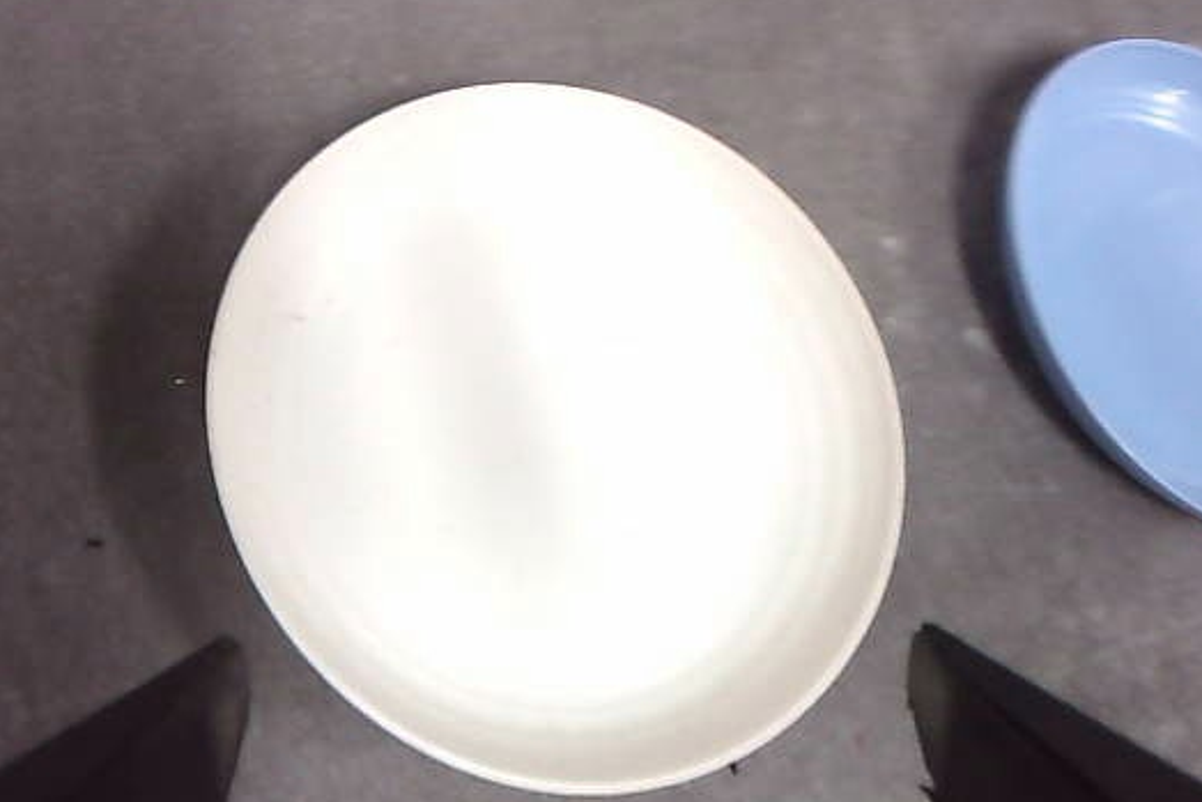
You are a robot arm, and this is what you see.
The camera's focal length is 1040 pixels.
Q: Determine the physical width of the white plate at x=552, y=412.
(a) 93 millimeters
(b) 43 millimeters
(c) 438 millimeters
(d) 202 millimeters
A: d
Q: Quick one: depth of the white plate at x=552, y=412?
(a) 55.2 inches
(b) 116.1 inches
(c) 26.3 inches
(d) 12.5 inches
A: d
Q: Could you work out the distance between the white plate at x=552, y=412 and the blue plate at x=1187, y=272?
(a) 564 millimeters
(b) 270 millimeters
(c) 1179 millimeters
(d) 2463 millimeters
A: b
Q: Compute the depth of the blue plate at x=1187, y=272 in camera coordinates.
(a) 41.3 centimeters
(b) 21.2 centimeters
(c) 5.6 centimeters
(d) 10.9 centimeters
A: a
